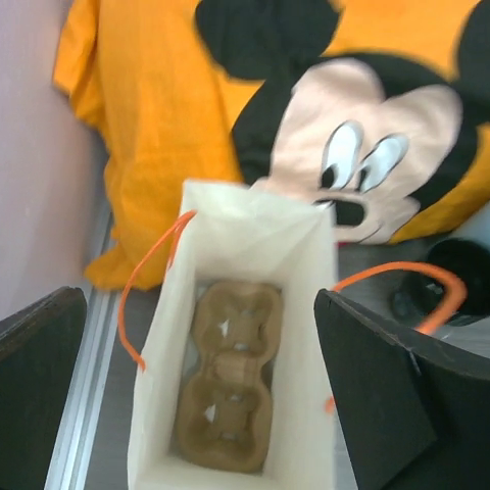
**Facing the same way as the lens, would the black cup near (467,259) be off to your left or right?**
right

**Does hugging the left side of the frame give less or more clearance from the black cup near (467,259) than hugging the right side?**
more

